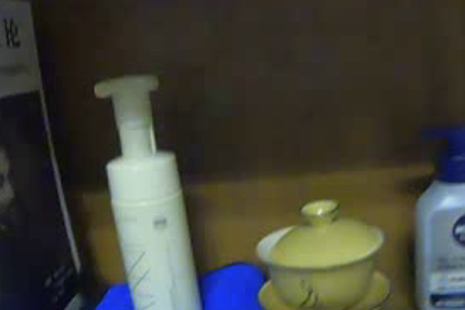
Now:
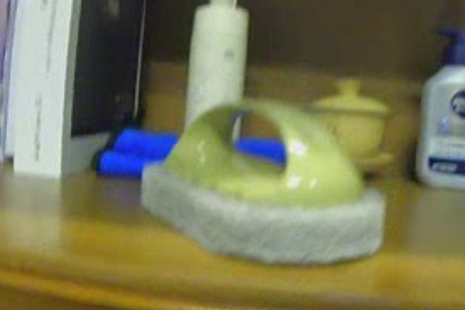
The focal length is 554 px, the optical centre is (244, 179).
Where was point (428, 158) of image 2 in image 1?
[430, 294]
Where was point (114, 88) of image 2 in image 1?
[40, 275]
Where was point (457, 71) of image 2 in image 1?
[457, 191]
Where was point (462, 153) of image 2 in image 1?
out of view
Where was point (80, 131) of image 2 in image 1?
out of view
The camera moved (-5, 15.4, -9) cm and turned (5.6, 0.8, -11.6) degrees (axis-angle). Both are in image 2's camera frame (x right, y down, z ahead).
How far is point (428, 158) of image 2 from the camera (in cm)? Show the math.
Match in image 1: (430, 294)
Lens distortion: too large to triangulate
Depth ≈ 40.0 cm
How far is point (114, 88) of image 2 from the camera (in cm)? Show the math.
Match in image 1: (40, 275)
Lens distortion: too large to triangulate
Depth ≈ 41.6 cm
